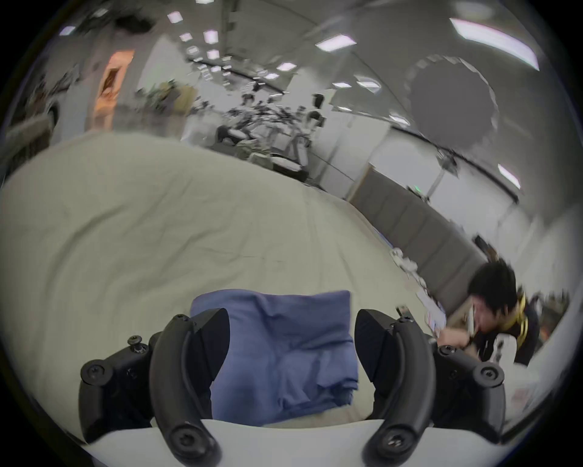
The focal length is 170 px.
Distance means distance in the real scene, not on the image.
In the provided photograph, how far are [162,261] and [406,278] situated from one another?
0.897 metres

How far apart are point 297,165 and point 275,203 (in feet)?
7.202

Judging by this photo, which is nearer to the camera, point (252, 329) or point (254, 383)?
point (254, 383)

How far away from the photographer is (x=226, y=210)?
427mm

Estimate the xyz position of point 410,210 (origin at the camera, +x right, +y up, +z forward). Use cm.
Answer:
(73.6, 14.7, 90.5)

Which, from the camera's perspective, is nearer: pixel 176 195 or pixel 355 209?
pixel 176 195

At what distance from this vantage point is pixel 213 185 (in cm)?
51.2

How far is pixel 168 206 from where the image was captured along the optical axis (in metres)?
0.323

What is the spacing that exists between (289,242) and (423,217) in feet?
2.877

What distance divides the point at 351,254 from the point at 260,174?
597 mm

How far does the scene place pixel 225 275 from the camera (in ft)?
0.892

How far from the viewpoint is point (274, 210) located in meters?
0.572

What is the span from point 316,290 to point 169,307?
27.7cm

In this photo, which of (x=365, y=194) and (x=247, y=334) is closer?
(x=247, y=334)

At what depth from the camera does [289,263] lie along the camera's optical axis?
381mm

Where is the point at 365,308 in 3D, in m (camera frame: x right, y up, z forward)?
(0.182, -0.182, 0.377)

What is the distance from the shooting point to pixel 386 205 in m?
1.067

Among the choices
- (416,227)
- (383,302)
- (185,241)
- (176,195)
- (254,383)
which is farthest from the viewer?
(416,227)

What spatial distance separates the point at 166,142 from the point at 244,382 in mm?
1019

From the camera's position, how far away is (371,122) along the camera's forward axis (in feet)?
8.236

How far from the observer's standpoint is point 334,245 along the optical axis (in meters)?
0.574

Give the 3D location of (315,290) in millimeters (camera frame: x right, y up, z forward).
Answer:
(49, -118, 349)

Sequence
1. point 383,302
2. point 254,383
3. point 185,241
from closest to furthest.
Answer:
point 254,383 < point 185,241 < point 383,302
